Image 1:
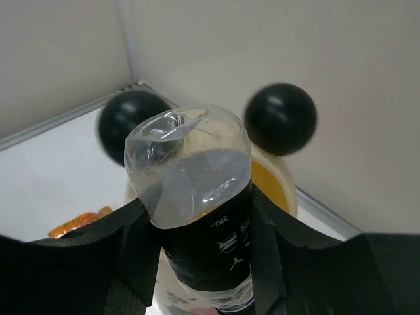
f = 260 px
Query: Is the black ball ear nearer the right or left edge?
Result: right
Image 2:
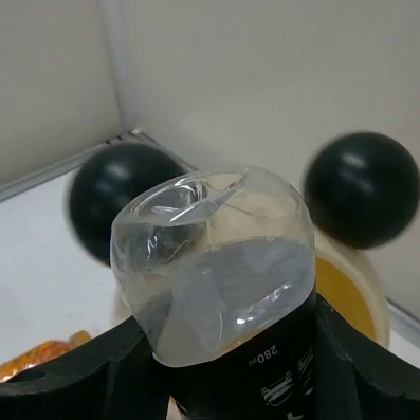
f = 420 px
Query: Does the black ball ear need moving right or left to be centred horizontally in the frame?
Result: left
